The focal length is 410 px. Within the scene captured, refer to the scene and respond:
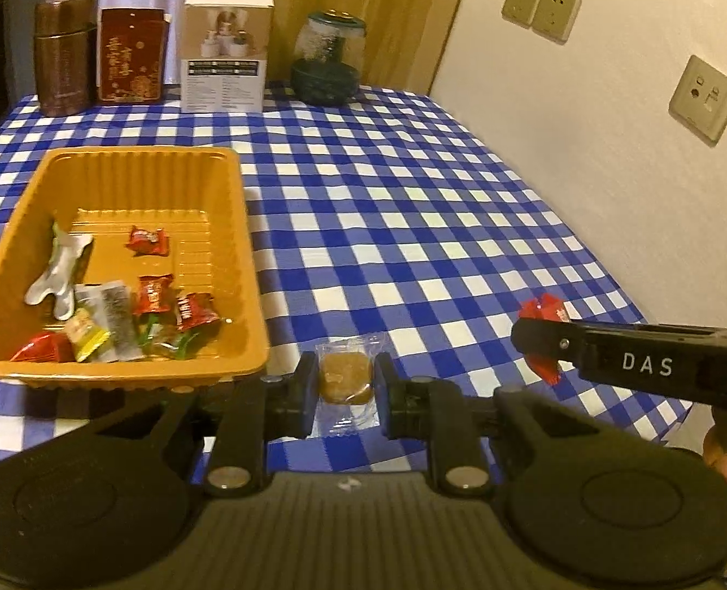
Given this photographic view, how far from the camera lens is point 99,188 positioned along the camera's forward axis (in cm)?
35.6

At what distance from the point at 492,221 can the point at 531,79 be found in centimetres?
29.5

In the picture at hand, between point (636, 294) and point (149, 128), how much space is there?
0.75 meters

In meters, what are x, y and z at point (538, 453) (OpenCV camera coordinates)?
(0.032, 0.030, 0.066)

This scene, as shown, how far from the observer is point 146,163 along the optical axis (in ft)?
1.19

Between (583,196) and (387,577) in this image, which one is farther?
(583,196)

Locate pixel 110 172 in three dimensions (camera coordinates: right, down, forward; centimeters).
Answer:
(-26.5, -12.5, 35.1)

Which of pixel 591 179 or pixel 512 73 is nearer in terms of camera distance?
pixel 591 179

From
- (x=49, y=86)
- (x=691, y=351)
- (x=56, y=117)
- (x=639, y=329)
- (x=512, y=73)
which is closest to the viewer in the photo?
(x=691, y=351)

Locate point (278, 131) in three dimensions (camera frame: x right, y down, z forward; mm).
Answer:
(-128, -246, 570)

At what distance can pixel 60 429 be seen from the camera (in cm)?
21.6

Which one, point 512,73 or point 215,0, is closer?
point 215,0

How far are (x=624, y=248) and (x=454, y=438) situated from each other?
55.8 cm

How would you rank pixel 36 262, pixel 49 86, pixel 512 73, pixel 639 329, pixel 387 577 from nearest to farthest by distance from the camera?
pixel 387 577, pixel 639 329, pixel 36 262, pixel 49 86, pixel 512 73

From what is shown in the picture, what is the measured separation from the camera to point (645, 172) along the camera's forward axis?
439mm

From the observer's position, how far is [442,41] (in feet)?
2.47

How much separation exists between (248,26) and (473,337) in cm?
52.4

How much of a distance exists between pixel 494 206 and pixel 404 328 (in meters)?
0.30

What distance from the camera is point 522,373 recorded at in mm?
361

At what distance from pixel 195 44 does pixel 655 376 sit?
25.50 inches

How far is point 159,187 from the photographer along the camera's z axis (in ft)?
1.26

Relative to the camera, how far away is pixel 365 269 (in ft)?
1.34

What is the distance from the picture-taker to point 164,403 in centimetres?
8.5
